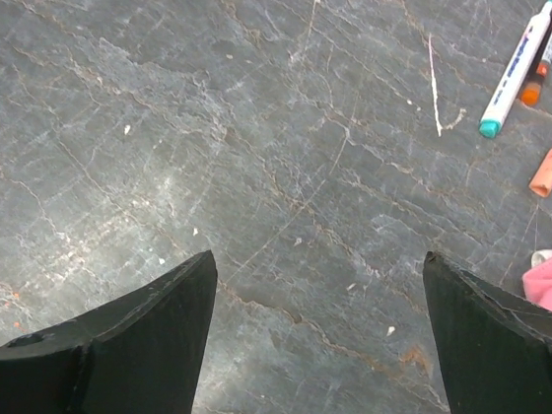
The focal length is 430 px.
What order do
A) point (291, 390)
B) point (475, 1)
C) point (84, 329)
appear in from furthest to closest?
point (475, 1)
point (291, 390)
point (84, 329)

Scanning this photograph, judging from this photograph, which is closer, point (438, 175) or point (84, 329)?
point (84, 329)

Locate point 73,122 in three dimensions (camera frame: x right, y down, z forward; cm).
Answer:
(-11.6, -4.8, 25.9)

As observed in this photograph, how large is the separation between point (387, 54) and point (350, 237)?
0.12m

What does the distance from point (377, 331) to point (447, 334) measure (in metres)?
0.12

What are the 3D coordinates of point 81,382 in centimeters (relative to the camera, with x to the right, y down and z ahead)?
(-3.0, 2.8, 7.0)

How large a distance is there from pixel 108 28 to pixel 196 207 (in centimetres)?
12.4

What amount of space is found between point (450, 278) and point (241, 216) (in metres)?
0.15

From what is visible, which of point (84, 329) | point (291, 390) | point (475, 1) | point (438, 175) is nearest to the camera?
point (84, 329)

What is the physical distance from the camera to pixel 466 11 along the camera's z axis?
0.27 metres

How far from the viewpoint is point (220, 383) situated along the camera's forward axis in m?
0.23

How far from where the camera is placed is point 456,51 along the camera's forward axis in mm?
265

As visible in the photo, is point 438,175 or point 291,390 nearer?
point 291,390

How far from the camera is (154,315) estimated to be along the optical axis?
9.7 centimetres

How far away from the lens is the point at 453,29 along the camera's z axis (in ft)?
0.88

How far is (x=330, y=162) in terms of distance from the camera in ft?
0.83

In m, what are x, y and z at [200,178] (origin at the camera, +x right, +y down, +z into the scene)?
(-0.043, -0.016, 0.252)

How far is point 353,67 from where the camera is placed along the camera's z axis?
10.39 inches

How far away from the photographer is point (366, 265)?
0.789ft

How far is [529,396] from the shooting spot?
0.07 m

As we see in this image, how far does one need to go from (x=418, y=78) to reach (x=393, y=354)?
0.553ft

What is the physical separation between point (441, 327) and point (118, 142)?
207mm

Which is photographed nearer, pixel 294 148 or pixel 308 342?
pixel 308 342
